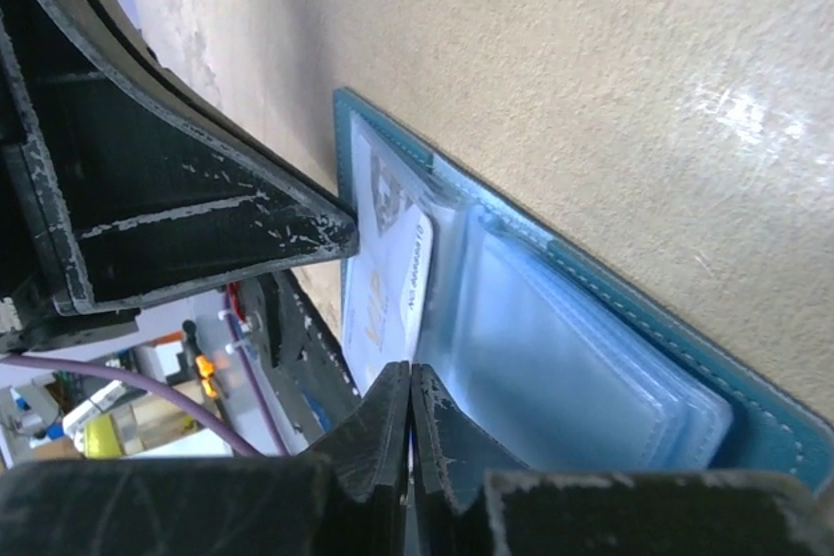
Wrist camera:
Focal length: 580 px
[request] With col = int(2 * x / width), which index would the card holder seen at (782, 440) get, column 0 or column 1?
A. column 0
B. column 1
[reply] B. column 1
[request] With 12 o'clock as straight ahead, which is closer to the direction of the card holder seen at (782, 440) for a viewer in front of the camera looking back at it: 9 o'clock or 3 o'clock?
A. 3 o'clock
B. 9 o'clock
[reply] B. 9 o'clock
